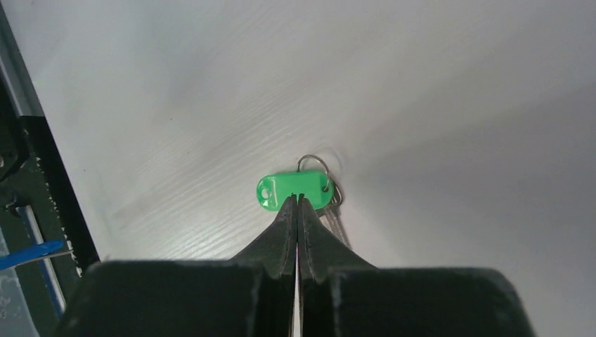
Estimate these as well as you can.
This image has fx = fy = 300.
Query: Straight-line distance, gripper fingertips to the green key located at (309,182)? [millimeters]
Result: 24 mm.
